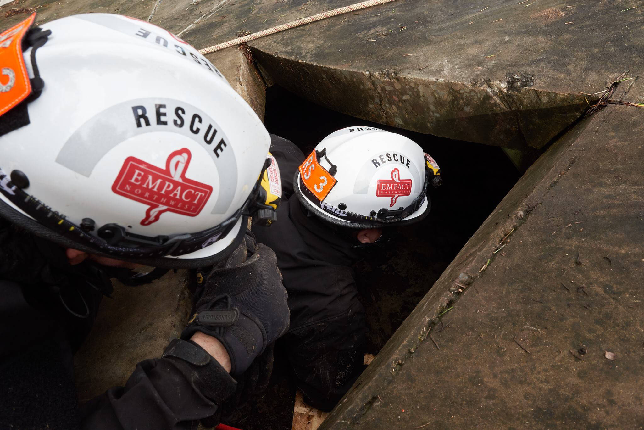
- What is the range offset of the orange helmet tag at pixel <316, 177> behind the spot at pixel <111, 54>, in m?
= 0.41
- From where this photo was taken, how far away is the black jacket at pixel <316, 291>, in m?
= 0.93
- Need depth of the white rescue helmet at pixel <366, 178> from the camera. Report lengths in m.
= 0.94
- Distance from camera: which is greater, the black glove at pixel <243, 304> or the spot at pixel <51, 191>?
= black glove at pixel <243, 304>
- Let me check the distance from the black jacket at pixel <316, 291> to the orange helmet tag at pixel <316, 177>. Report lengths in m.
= 0.22
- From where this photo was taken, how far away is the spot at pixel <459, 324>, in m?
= 0.63
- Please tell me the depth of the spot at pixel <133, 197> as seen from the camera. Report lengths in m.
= 0.58
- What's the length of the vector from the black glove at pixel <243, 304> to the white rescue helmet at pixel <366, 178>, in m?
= 0.36
